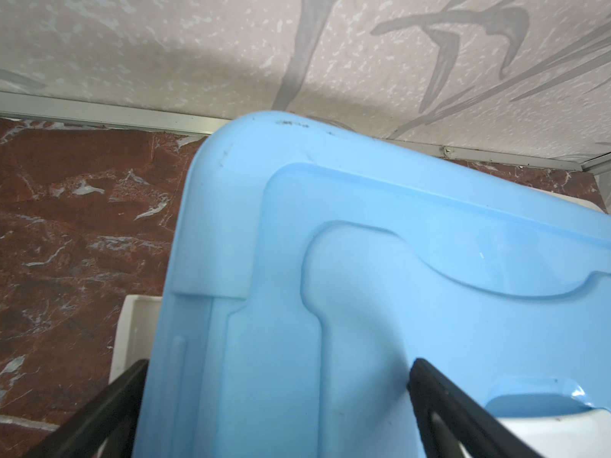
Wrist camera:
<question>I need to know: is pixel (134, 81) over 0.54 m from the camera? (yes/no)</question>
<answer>No.</answer>
